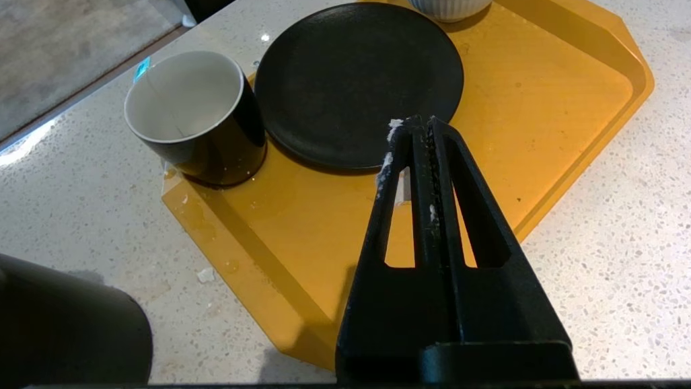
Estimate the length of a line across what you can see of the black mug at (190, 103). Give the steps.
Real size ≈ 11.5 cm
Endpoints: (152, 67), (260, 168)
Size in the image = √((260 − 152)² + (168 − 67)²) = 148 px
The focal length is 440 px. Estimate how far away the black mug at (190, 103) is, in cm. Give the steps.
Distance = focal length × real size ÷ size in the image = 440 × 11.5 ÷ 148 = 34.2 cm
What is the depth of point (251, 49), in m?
0.472
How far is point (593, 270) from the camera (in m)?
0.331
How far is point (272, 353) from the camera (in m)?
0.311
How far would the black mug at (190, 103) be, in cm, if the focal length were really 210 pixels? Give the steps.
Distance = focal length × real size ÷ size in the image = 210 × 11.5 ÷ 148 = 16.3 cm
